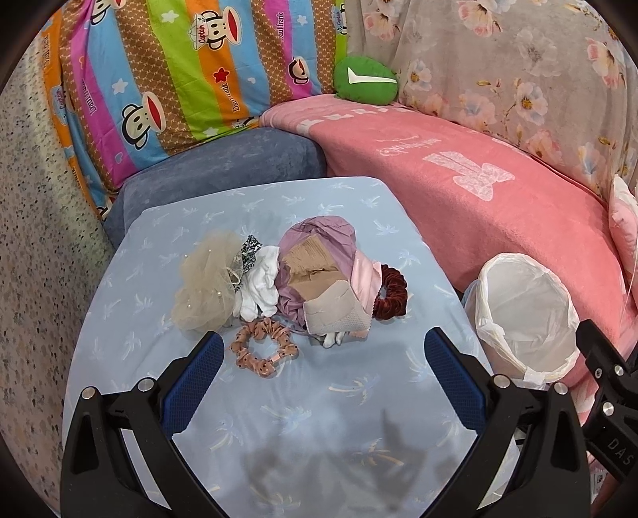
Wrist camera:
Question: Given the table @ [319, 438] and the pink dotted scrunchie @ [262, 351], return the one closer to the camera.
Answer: the table

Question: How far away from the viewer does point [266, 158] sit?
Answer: 74.8 cm

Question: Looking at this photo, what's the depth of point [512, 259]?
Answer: 35.8 cm

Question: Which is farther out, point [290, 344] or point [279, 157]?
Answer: point [279, 157]

